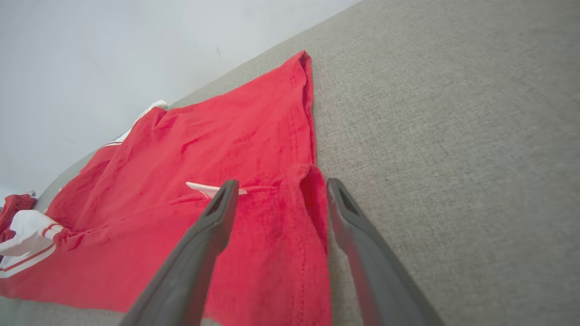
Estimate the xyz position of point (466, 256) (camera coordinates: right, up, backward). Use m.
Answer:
(0.081, -0.035, -0.100)

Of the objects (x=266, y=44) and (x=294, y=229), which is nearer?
(x=294, y=229)

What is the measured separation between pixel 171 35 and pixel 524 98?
59.3 cm

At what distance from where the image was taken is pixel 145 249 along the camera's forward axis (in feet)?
0.628

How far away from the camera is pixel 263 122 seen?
0.211 metres

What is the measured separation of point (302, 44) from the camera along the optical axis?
28.6 cm

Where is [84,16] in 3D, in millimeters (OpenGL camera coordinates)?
(-430, 342, -431)

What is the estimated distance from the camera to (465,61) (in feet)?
0.510

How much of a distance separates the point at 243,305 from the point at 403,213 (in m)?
0.105

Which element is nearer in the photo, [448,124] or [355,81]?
[448,124]

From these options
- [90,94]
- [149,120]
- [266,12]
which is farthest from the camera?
[90,94]

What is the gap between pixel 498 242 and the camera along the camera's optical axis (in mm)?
98

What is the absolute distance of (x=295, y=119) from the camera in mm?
192

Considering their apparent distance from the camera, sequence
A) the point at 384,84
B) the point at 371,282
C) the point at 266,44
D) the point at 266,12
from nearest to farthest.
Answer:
the point at 371,282
the point at 384,84
the point at 266,12
the point at 266,44

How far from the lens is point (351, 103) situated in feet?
0.583

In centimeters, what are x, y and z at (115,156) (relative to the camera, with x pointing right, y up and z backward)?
(-25.4, 3.6, -31.4)

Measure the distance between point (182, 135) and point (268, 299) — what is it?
215 mm

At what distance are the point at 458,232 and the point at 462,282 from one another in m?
0.023

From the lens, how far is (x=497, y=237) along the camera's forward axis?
0.325 feet

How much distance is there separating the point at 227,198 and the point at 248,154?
0.104m

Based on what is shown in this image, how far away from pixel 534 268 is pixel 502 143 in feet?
0.214

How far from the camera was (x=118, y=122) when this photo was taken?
2.055 feet

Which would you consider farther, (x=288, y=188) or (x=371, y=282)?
(x=288, y=188)
